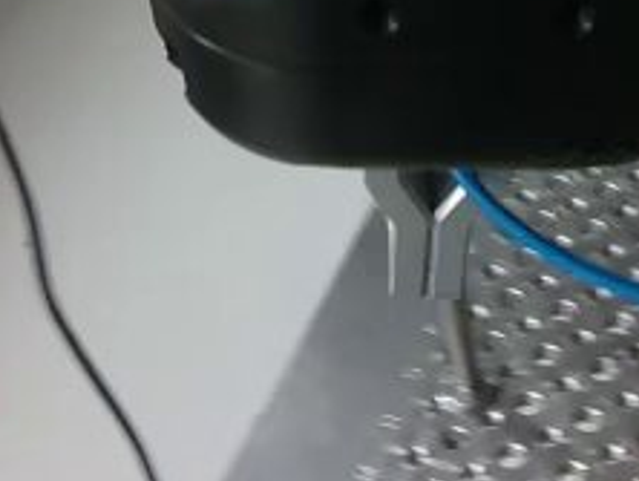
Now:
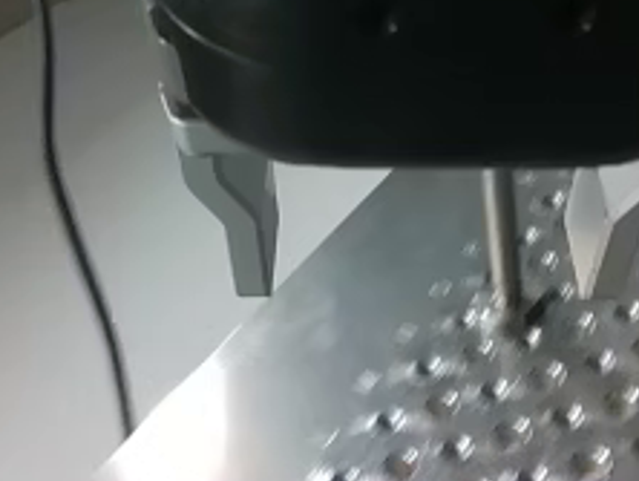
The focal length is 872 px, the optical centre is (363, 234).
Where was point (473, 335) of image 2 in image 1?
[446, 417]
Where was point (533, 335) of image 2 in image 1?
[495, 412]
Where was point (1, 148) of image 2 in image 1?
out of view
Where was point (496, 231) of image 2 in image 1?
[459, 347]
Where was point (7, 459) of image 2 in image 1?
out of view
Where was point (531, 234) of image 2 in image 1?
[479, 308]
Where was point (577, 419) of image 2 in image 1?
out of view
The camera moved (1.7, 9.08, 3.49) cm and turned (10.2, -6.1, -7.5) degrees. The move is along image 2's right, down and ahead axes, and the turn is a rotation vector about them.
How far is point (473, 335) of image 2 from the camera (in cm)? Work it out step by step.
Match in image 1: (446, 417)
Lens distortion: small
With the camera's turn undone = (446, 417) rotated by (-10.2, 6.1, 7.5) degrees = (511, 608)
Parallax in y = 608 - 335 = 273 px
Pixels from centre = 608 - 234 = 374 px
Depth = (focal length × move down - pixels from centre × move ahead) / parallax = (872 × 9.08 - 374 × 3.49) / 273 = (7917.76 - 1305.26) / 273 = 6612.5 / 273 = 24.2 cm
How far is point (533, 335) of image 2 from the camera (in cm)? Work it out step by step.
Match in image 1: (495, 412)
Lens distortion: small
With the camera's turn undone = (495, 412) rotated by (-10.2, 6.1, 7.5) degrees = (565, 611)
Parallax in y = 611 - 335 = 276 px
Pixels from centre = 611 - 234 = 377 px
Depth = (focal length × move down - pixels from centre × move ahead) / parallax = (872 × 9.08 - 377 × 3.49) / 276 = (7917.76 - 1315.73) / 276 = 6602.03 / 276 = 23.9 cm
